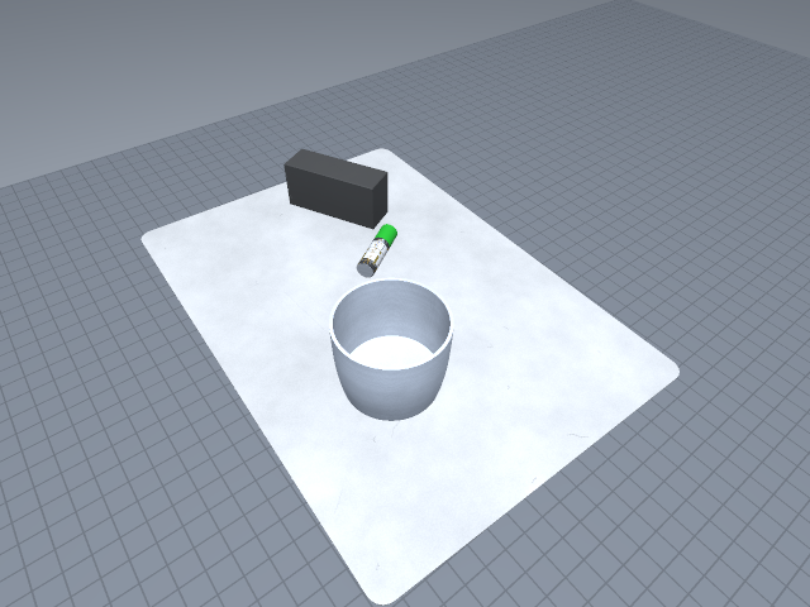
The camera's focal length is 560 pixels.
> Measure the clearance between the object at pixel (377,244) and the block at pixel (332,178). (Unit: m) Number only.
0.010
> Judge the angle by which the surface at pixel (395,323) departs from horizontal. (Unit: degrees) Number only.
84
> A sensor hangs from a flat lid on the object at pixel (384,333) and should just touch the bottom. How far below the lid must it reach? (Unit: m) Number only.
0.048
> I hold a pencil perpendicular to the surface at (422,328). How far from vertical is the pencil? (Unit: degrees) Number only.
85
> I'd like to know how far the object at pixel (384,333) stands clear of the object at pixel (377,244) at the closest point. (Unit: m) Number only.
0.060
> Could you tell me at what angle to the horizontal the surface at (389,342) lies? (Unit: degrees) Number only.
2
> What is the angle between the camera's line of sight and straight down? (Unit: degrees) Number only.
44
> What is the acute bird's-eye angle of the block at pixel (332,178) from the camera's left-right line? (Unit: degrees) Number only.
25
